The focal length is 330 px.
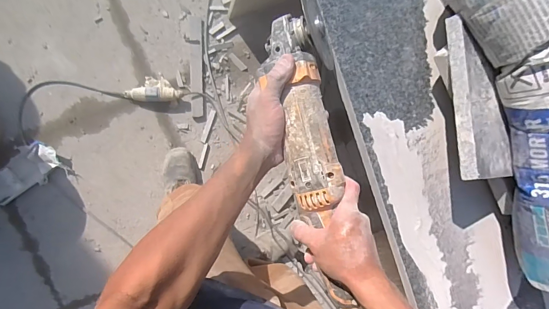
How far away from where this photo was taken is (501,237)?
54.9cm

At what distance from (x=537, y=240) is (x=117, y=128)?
1.06 meters

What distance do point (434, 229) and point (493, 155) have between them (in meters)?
0.14

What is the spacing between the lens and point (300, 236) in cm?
40.7

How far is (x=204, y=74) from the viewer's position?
1.13 metres

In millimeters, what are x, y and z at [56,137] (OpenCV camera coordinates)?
(-701, -54, 991)

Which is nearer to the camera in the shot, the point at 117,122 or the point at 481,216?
the point at 481,216

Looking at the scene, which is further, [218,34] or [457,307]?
[218,34]

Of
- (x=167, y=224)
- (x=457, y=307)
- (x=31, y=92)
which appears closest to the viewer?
(x=167, y=224)

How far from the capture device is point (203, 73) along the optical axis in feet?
3.70

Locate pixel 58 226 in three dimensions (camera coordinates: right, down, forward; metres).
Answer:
(-0.726, 0.240, 1.032)

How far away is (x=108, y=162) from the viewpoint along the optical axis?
1068 millimetres

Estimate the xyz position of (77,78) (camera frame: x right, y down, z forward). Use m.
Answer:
(-0.633, -0.244, 1.003)

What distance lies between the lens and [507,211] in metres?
0.51

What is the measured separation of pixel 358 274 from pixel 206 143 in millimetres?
864

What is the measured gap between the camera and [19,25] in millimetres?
938

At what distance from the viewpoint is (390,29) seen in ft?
1.60

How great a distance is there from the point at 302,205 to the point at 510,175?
26.8 cm

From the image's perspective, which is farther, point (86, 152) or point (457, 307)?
point (86, 152)

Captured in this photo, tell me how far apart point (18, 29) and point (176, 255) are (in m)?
1.03

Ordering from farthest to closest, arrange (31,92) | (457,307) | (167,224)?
(31,92)
(457,307)
(167,224)

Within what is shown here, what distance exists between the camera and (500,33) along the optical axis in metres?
0.41

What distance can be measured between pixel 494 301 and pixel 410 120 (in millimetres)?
315
